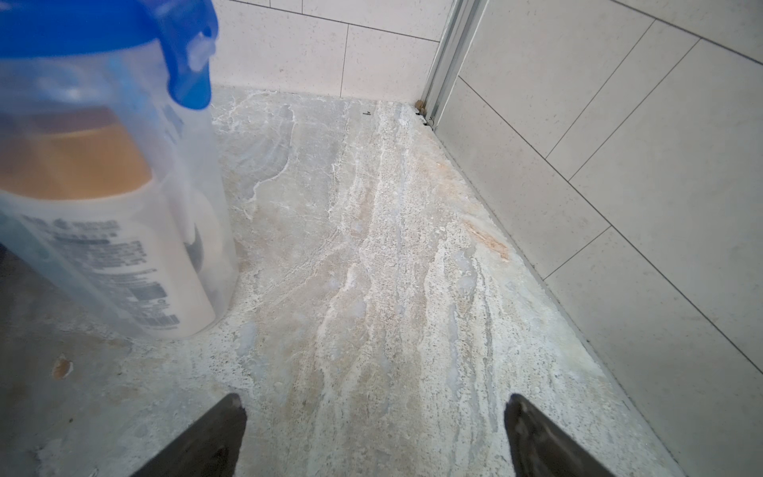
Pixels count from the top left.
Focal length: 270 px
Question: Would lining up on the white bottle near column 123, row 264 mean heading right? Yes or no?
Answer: No.

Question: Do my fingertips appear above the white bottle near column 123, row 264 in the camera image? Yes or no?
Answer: No.

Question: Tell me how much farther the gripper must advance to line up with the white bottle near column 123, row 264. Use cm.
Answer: 2.7 cm.

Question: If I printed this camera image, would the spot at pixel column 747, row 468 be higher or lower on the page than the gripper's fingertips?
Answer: Lower.

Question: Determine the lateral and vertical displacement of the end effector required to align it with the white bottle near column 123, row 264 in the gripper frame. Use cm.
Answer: Left: 9.0 cm, up: 4.0 cm.

